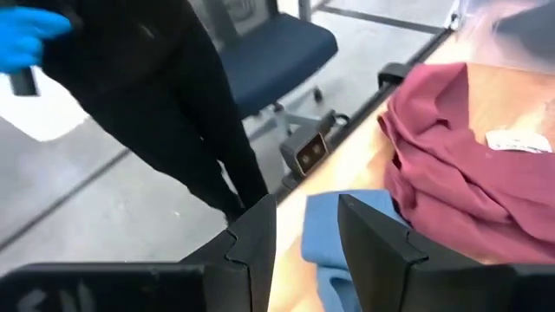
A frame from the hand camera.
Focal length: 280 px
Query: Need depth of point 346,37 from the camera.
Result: About 77.9 inches.
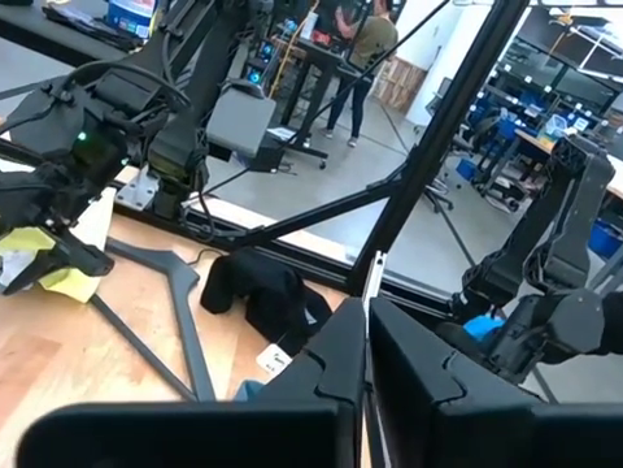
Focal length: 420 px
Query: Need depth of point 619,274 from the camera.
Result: About 141.6 inches.
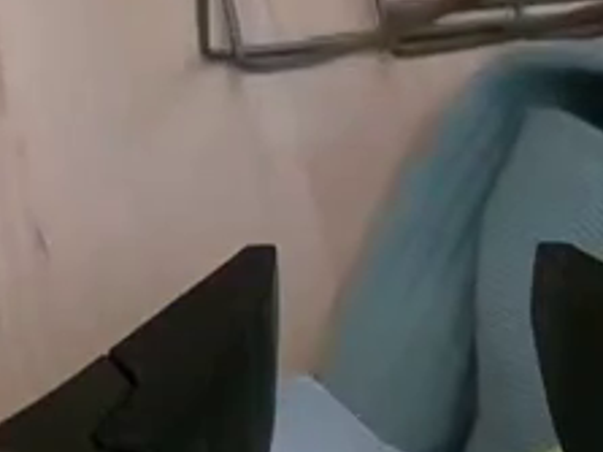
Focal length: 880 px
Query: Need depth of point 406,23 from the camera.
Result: About 6.3 inches.
